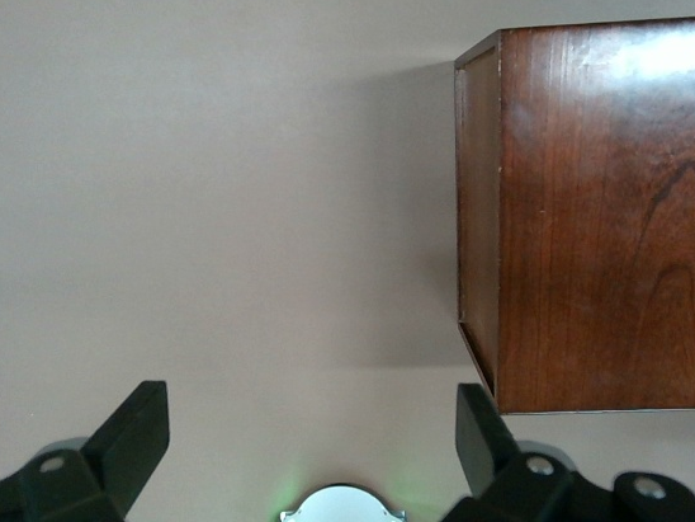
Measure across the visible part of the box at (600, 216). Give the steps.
Real size: about 33.9 cm
Endpoints: (598, 25), (603, 409)
Size in the image = sqrt((603 - 598)^2 + (409 - 25)^2) = 384 px
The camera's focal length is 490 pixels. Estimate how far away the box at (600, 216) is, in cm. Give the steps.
Distance from the camera = focal length * real size / size in the image = 490 * 33.9 / 384 = 43.3 cm
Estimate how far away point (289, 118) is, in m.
0.626
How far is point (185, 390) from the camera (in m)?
0.709
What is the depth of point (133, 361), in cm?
70.4
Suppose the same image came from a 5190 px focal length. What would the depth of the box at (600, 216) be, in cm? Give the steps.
Distance from the camera = focal length * real size / size in the image = 5190 * 33.9 / 384 = 458.2 cm
